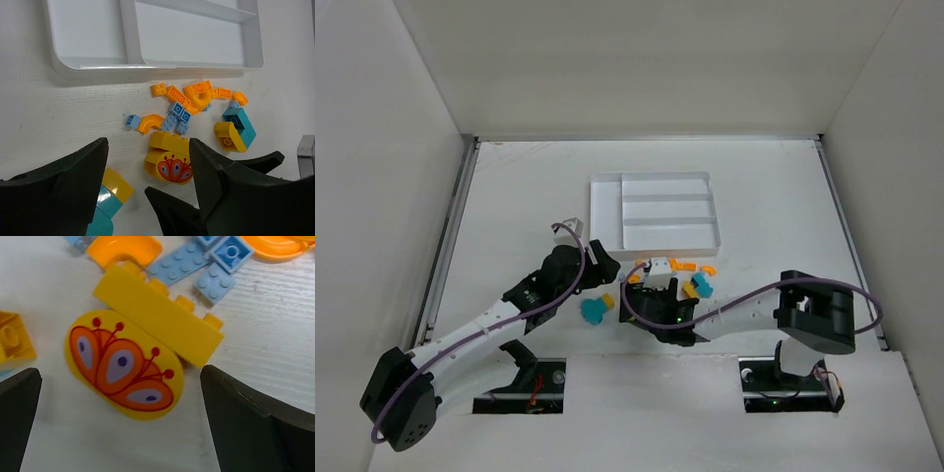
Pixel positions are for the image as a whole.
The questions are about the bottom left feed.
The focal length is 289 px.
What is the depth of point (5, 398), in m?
0.109
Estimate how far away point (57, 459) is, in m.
0.177
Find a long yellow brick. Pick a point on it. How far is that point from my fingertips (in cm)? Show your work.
Where the fingertips would meet: pixel (120, 373), depth ≈ 14.9 cm
Long yellow brick: pixel (162, 314), depth ≈ 13.5 cm
Ahead = object depth − fingertip depth = 13.5 − 14.9 = -1.4 cm
Right of the fingertips ≈ 2.0 cm
Down from the fingertips ≈ -2.9 cm
Straight-line distance = √(ahead² + right² + down²) = √((-1.4)² + 2.0² + (-2.9)²) = 3.8 cm
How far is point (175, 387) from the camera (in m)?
0.132
